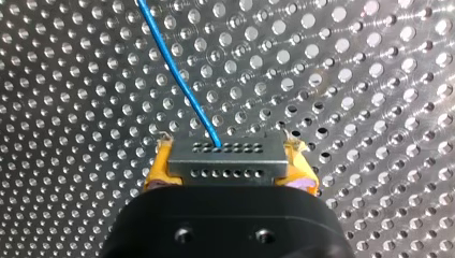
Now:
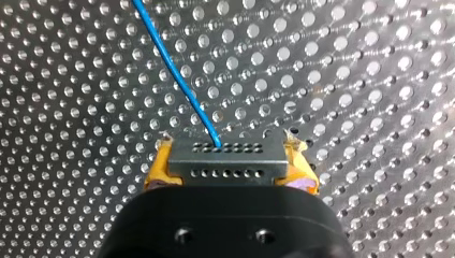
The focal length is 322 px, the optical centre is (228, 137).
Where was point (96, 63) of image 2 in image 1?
[91, 68]
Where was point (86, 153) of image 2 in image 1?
[86, 158]
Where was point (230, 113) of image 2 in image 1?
[230, 117]
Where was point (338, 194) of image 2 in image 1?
[342, 196]
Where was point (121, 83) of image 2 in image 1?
[119, 87]
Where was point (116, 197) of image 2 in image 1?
[118, 201]
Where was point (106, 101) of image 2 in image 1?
[104, 106]
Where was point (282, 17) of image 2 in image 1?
out of view
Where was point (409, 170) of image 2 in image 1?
[413, 172]
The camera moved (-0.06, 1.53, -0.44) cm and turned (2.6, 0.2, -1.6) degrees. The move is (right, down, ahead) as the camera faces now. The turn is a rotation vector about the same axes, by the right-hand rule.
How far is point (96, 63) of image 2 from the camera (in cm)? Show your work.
Same point in image 1: (91, 68)
Lens distortion: small
Without the rotation = (91, 68) rotated by (-2.6, -0.2, 1.6) degrees = (93, 79)
Parallax in y = 79 − 63 = 16 px
Pixels from centre = 79 − 137 = -58 px
Depth = (focal length × move down − pixels from centre × move ahead) ÷ parallax = (322 × 1.53 − (-58) × (-0.44)) ÷ 16 = (492.66 − 25.52) ÷ 16 = 467.14 ÷ 16 = 29.2 cm
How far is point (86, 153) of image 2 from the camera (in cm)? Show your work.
Same point in image 1: (86, 158)
Lens distortion: small
Without the rotation = (86, 158) rotated by (-2.6, -0.2, 1.6) degrees = (83, 169)
Parallax in y = 169 − 153 = 16 px
Pixels from centre = 169 − 137 = 32 px
Depth = (focal length × move down − pixels from centre × move ahead) ÷ parallax = (322 × 1.53 − 32 × (-0.44)) ÷ 16 = (492.66 − (-14.08)) ÷ 16 = 506.74 ÷ 16 = 31.7 cm
